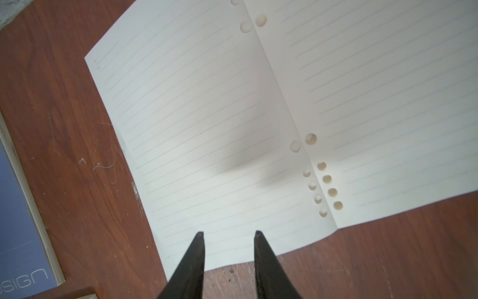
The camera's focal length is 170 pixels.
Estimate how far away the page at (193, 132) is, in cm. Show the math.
Real size ~ 15.1 cm
Endpoints: (126, 158), (283, 99)
Size in pixels = sqrt((283 - 126)**2 + (158 - 99)**2) = 168 px
Distance = focal length * real size / size in pixels = 170 * 15.1 / 168 = 15.3 cm
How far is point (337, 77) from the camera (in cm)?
11.6
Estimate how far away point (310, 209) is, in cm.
13.0
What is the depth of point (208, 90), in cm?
13.6
